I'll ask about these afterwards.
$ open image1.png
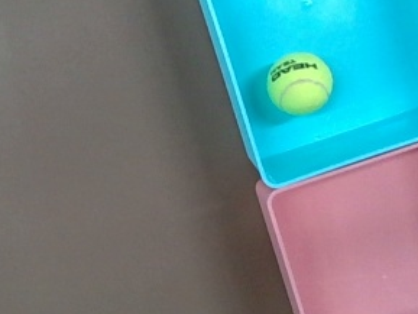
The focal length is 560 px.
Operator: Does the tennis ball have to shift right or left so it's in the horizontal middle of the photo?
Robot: Left.
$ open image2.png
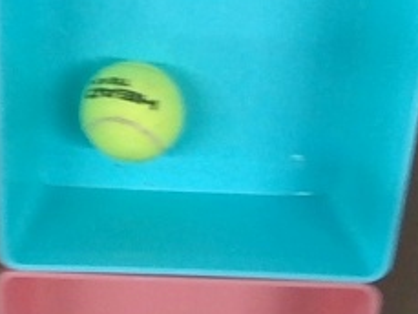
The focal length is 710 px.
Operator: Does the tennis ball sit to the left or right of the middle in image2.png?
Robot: Left.
